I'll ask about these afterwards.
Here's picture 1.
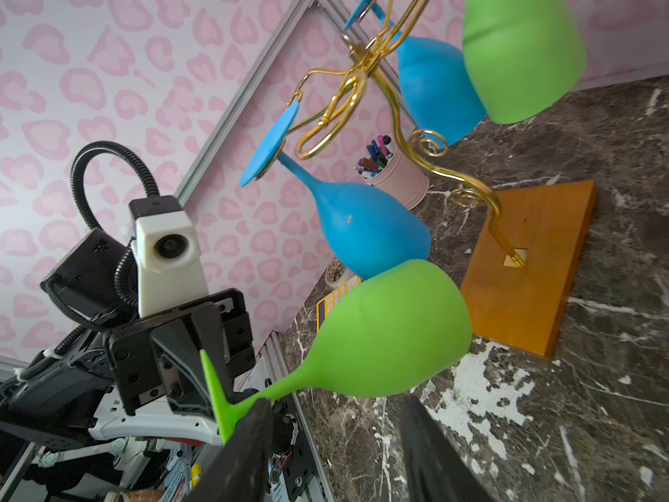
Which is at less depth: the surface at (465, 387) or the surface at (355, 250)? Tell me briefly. The surface at (355, 250), by the look of it.
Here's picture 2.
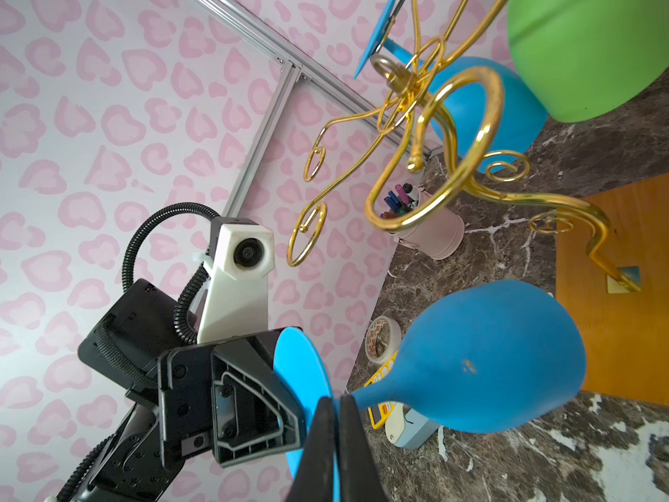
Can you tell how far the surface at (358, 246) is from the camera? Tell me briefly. I'd estimate 74.3 cm.
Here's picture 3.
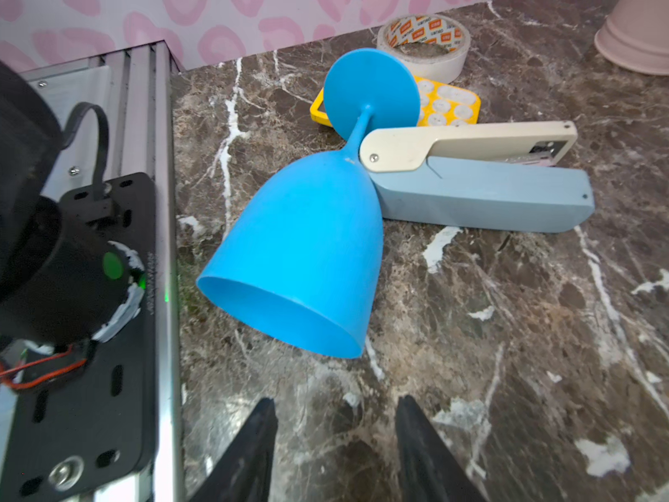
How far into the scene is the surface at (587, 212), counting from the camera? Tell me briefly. It's 17.5 cm away.
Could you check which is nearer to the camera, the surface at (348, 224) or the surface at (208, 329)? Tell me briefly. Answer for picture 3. the surface at (348, 224)
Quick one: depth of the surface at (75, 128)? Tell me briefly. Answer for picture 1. Approximately 56.4 cm.
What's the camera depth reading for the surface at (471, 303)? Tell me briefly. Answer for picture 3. Depth: 17.9 cm.
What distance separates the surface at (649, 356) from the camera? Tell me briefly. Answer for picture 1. About 25.6 cm.
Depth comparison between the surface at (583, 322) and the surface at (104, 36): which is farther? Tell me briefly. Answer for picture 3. The surface at (104, 36) is further away.
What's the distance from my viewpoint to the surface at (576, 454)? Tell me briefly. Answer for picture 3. Maybe 14.1 cm.
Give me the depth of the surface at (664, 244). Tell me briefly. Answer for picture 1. I'd estimate 28.4 cm.
